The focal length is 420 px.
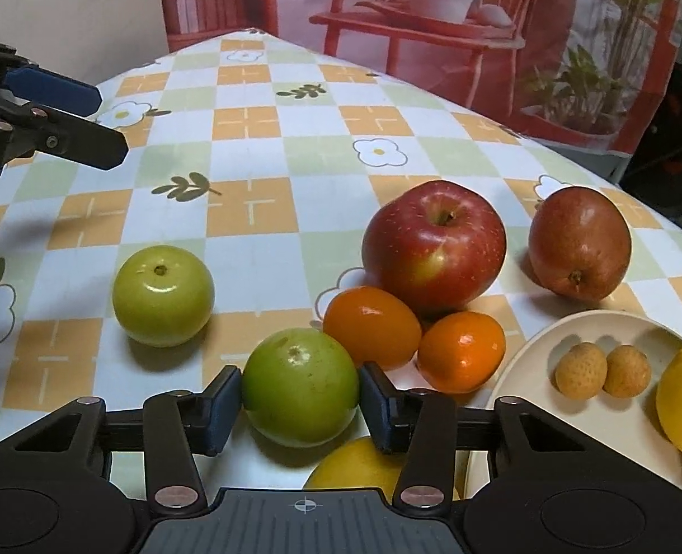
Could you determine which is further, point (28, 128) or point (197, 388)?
point (197, 388)

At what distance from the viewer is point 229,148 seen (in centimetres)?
29.7

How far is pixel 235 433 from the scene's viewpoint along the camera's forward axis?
0.163 m

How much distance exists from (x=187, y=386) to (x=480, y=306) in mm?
155

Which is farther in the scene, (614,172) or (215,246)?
(614,172)

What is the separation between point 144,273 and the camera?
0.164 m

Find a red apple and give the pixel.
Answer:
(433, 244)

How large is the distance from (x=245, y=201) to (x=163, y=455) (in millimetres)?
212

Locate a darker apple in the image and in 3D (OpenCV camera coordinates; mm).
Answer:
(579, 241), at (126, -18, 194)

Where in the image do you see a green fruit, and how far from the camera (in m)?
(300, 384), 0.129 m

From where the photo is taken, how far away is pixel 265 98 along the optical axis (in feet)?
1.160

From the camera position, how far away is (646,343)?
187mm

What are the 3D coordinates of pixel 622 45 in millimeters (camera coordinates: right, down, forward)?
(696, -547, 719)

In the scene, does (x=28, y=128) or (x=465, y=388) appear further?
(x=465, y=388)

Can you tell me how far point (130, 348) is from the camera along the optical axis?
183 mm

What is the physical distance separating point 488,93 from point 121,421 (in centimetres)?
94.5

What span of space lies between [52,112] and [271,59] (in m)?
0.351

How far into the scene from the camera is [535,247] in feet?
0.704

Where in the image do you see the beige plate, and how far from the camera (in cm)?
(503, 378), 15.9 cm

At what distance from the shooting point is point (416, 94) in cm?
38.8

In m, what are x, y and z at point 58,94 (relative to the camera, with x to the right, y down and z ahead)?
(-0.147, -0.098, 0.168)
